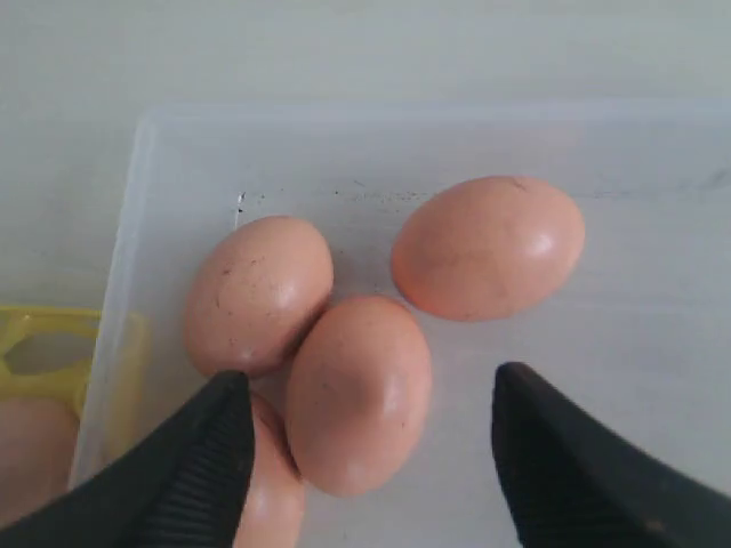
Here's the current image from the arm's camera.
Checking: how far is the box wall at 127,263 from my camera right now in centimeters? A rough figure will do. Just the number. 16
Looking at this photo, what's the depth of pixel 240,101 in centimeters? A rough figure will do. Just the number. 24
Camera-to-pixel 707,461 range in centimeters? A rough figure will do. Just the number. 18
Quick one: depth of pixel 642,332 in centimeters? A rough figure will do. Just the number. 19
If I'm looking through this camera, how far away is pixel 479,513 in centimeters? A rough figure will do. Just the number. 18
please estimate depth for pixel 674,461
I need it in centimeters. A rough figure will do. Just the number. 18
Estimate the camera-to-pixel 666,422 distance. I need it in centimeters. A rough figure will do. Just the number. 18
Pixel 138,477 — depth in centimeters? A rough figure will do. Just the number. 8
